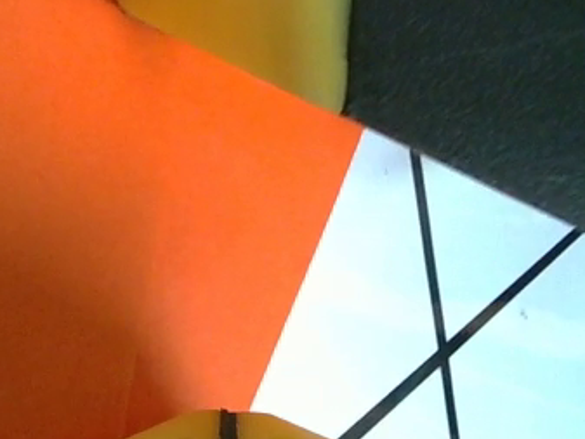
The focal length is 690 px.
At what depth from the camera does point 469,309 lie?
0.169m

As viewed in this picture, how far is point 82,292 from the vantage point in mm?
89

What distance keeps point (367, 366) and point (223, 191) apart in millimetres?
52

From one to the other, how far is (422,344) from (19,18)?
109 mm

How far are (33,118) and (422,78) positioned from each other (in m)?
0.047

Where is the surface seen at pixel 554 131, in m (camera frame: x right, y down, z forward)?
(0.024, -0.008, 0.067)

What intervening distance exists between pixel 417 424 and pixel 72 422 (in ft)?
0.286

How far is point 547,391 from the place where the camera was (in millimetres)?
207

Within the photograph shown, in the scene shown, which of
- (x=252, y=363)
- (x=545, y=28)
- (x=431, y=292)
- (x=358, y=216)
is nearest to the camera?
(x=545, y=28)

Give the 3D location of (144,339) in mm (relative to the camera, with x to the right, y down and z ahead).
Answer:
(-21, 17, 98)

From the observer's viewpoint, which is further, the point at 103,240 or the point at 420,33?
the point at 103,240

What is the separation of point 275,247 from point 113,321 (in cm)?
3.3

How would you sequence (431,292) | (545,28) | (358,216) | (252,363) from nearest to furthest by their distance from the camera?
(545,28) < (252,363) < (358,216) < (431,292)

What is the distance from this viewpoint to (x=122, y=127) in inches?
3.65

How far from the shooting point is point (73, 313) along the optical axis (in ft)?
0.290

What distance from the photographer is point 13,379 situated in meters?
0.082

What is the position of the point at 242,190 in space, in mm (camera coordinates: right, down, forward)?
(-8, -5, 110)

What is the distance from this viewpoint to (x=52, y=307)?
0.282 ft

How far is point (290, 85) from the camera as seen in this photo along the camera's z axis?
6.9 cm

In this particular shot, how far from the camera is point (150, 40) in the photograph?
9.5 cm

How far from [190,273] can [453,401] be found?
0.089m

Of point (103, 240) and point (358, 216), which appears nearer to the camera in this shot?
point (103, 240)
